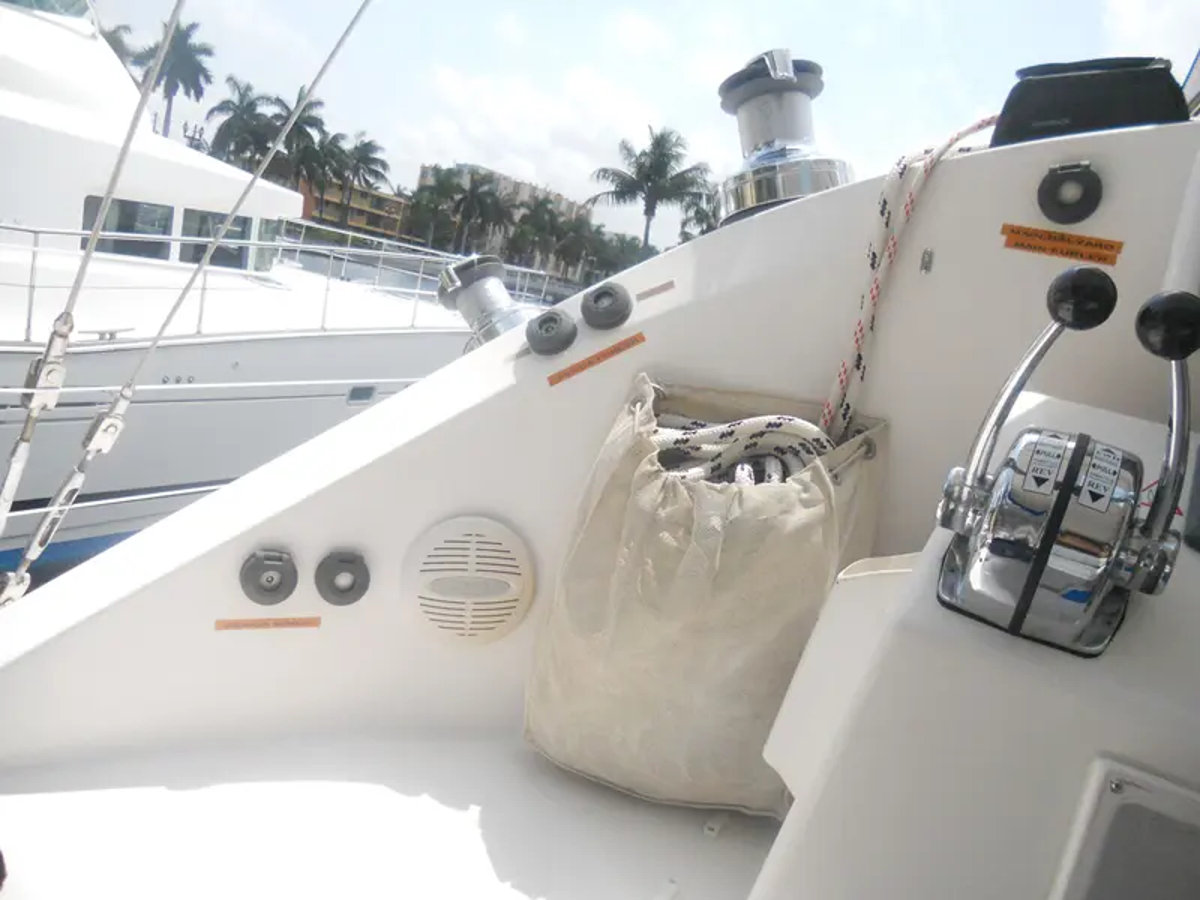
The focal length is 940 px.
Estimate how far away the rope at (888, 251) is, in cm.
113.0
